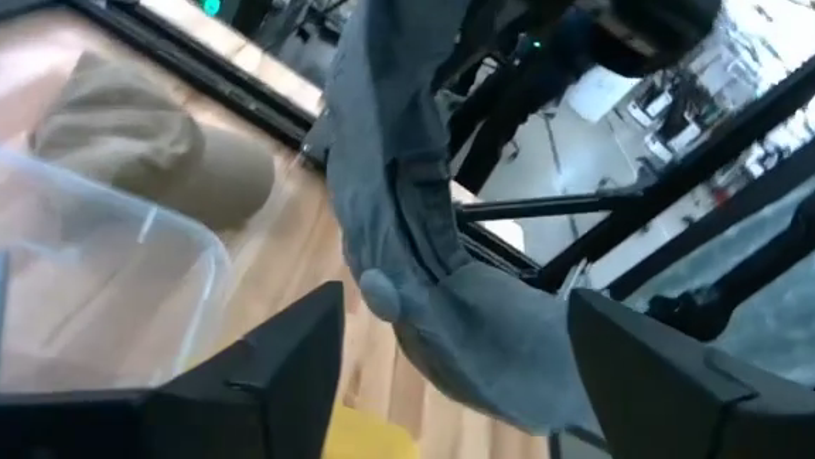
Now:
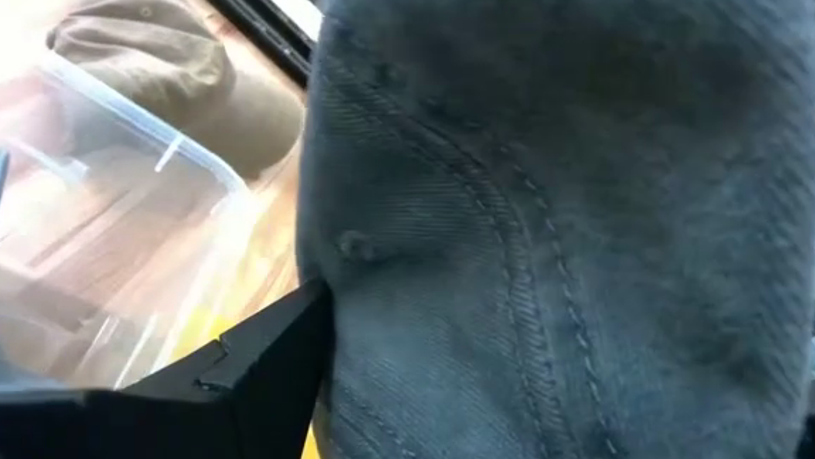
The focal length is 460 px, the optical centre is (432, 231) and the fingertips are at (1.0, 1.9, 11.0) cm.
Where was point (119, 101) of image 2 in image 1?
[98, 189]
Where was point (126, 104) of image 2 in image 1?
[104, 190]
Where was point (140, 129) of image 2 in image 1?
[120, 210]
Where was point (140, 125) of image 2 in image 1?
[120, 206]
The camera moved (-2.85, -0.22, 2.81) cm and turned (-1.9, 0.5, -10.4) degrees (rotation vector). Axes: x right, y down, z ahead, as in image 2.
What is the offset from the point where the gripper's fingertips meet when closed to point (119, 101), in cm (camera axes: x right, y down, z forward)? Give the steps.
Same point in image 1: (98, 189)
Lens distortion: small, but the point shifts too little to triangulate reliably
Estimated depth ≈ 22.2 cm
Right of the camera ≈ -15.3 cm
Down from the camera ≈ -6.3 cm
Offset = (right, down, depth) − fingertips = (-15.3, -6.3, 22.2) − (1.0, 1.9, 11.0) = (-16.3, -8.2, 11.2) cm
If I closed now, would that point be between the fingertips? no
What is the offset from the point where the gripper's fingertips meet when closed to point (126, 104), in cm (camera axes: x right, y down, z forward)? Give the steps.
Same point in image 1: (104, 190)
Lens distortion: small, but the point shifts too little to triangulate reliably
Estimated depth ≈ 22.3 cm
Right of the camera ≈ -15.0 cm
Down from the camera ≈ -6.2 cm
Offset = (right, down, depth) − fingertips = (-15.0, -6.2, 22.3) − (1.0, 1.9, 11.0) = (-16.0, -8.1, 11.3) cm
If I closed now, would that point be between the fingertips? no
